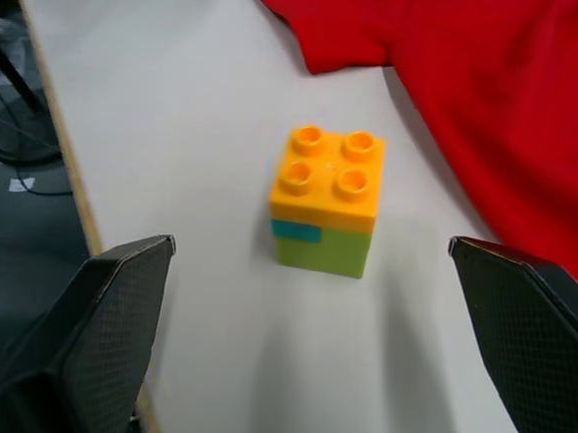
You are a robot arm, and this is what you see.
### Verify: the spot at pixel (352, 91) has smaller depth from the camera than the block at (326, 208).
no

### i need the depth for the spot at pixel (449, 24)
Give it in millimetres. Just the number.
218

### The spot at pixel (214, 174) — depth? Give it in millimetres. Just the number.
164

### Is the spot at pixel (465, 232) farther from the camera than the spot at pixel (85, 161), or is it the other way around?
spot at pixel (85, 161)

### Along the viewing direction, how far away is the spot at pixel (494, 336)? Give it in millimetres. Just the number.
81

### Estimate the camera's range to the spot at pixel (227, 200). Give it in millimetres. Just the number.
155

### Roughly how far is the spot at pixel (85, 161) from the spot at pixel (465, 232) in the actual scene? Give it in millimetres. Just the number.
164

